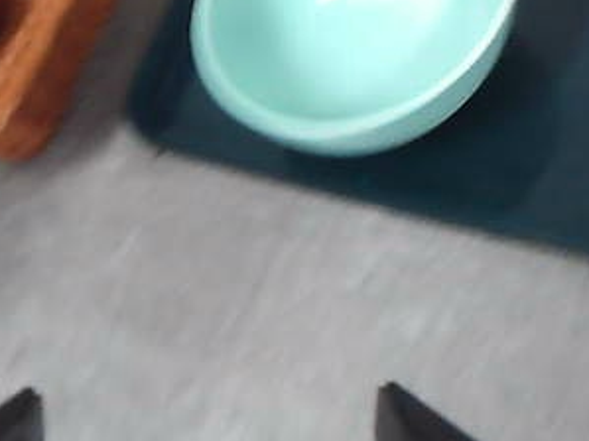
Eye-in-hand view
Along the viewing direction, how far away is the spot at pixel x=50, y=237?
40.5 cm.
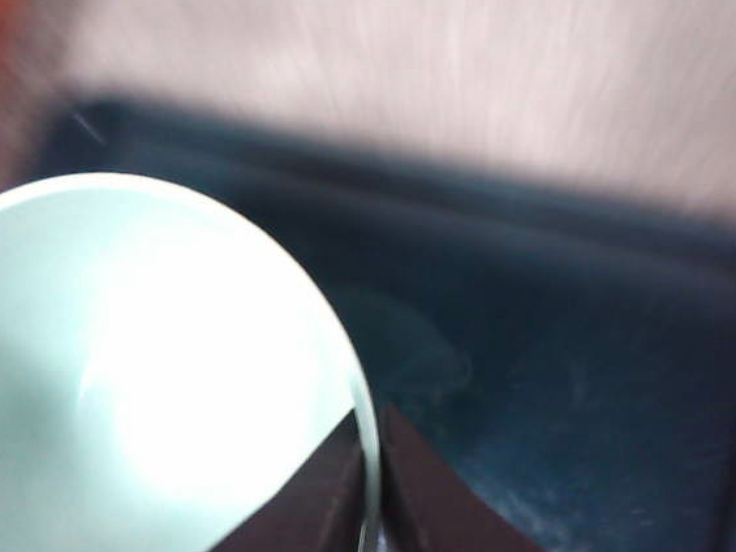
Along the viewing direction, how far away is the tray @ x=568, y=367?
17.2 cm.
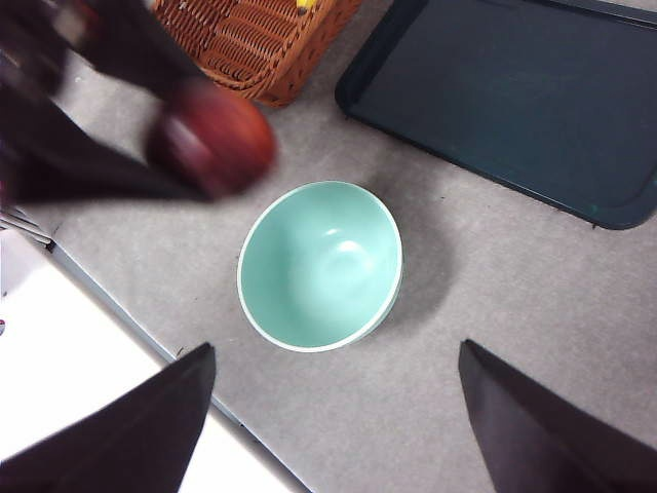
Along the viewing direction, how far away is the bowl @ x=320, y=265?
36.9 cm.
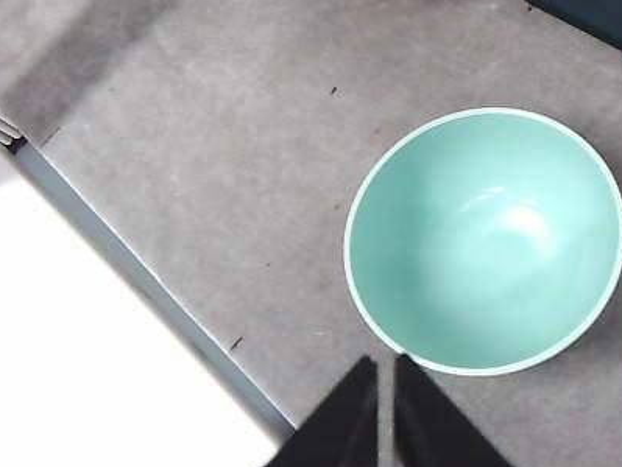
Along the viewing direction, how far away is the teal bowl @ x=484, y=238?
34.6 cm.
